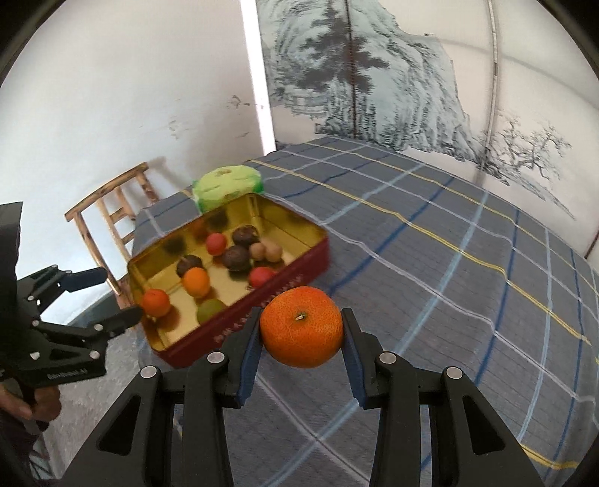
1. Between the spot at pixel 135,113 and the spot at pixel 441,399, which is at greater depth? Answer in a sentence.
In terms of distance to the camera, between the spot at pixel 135,113 and the spot at pixel 441,399 the larger belongs to the spot at pixel 135,113.
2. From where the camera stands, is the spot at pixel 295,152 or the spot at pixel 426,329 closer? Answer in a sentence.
The spot at pixel 295,152 and the spot at pixel 426,329 differ in depth, and the closer of them is the spot at pixel 426,329.
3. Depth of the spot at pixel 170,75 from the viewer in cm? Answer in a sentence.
In camera coordinates, the spot at pixel 170,75 has a depth of 66.1 cm.
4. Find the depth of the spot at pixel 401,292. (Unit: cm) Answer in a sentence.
The z-distance from the camera to the spot at pixel 401,292 is 25.8 cm.
